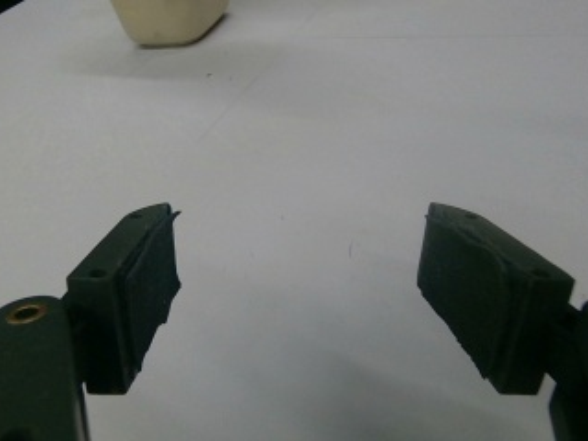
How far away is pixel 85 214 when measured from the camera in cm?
20.5

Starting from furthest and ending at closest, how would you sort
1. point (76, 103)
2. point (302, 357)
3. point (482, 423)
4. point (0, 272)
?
point (76, 103)
point (0, 272)
point (302, 357)
point (482, 423)

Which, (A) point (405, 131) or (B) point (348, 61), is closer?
(A) point (405, 131)

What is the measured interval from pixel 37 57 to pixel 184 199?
323 mm

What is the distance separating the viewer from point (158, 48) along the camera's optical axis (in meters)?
0.343

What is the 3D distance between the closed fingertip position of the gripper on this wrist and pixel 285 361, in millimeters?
47

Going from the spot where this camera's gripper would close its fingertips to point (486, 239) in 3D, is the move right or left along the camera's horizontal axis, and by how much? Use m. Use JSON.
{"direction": "right", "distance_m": 0.037}

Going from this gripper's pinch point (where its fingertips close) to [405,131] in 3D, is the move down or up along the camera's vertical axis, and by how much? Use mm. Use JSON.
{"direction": "up", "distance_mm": 51}

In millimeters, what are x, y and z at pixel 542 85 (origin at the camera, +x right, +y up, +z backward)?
(126, 69, -212)

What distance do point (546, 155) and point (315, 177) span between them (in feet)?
0.326

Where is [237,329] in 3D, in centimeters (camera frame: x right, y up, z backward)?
(-2.1, -4.0, -14.5)

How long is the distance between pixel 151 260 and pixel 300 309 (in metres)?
0.077

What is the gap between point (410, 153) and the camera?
0.635ft

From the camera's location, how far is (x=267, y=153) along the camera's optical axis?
0.213 meters

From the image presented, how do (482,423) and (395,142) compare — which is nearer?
(482,423)

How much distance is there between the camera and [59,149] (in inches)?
10.05

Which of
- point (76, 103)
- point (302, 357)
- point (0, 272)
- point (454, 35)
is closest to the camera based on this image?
point (302, 357)

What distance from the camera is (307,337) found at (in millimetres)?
139

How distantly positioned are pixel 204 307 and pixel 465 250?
0.336 ft

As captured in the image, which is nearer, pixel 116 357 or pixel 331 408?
pixel 116 357

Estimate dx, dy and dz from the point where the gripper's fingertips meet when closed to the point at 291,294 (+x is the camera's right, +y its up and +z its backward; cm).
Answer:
(-0.2, -2.2, -3.9)

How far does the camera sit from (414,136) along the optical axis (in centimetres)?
20.1

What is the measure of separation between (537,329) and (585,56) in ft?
0.704

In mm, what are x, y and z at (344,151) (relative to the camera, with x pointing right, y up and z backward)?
(25, 35, -203)

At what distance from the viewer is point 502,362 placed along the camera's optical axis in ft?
0.250

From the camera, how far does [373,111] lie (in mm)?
223

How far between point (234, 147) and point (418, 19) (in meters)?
0.172
